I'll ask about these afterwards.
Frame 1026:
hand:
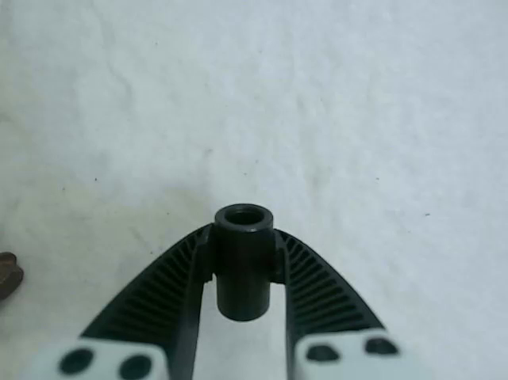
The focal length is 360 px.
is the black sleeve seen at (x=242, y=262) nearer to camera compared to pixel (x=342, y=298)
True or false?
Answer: False
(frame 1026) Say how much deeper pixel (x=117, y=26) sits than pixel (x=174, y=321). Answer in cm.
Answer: 9.2 centimetres
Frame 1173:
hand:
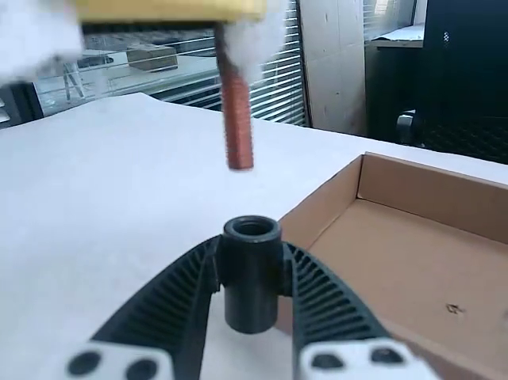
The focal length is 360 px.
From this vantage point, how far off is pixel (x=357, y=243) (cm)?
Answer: 25.3 centimetres
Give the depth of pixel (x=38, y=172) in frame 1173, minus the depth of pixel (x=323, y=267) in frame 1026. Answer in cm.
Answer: 29.1 centimetres
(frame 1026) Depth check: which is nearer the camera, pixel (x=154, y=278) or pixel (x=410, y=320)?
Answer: Pixel (x=154, y=278)
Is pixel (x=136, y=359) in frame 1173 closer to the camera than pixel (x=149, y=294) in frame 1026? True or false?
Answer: True
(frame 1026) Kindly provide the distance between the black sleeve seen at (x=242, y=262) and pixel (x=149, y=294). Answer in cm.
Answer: 3.5 centimetres
